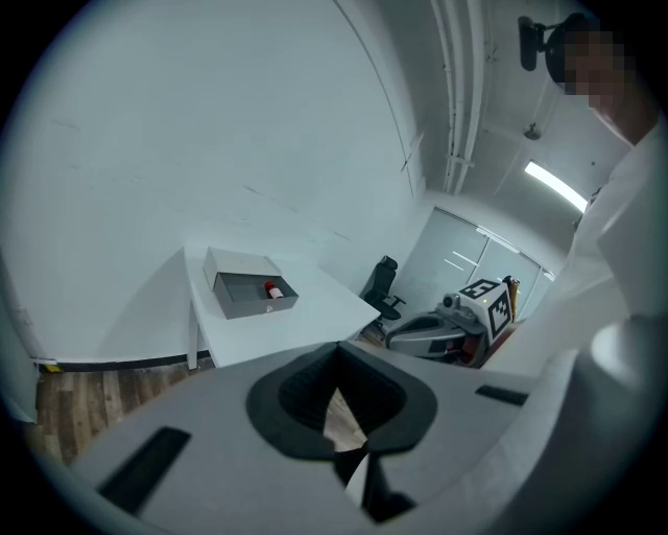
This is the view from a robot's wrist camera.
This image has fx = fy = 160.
- Say the depth of the spot at pixel column 374, row 333. (Unit: centimeters) Roughly is fine. Just the number.
= 232
- Order the spot at pixel column 301, row 138 and the spot at pixel column 398, row 288 by distance to the camera: which is closest?
= spot at pixel column 301, row 138
- How far into the scene is the spot at pixel column 426, row 143, counting from the camera (centimeters)? Roughly is fine. Just the number.
= 159
- the depth at the spot at pixel column 434, row 253 (centimeters)? Roughly is fine. Just the number.
= 246
- quick q: the spot at pixel column 235, row 343 farther from cam than the spot at pixel column 213, row 144?
= no
- In three-dimensional space, how far apart are the spot at pixel column 301, row 138 and the spot at pixel column 213, row 144 (centimeters)? Roughly is fine. Just the number.
= 36
- So how far is the spot at pixel column 434, row 253 from the spot at pixel column 374, row 333 (centimeters)? Roughly is fine. Just the number.
= 170
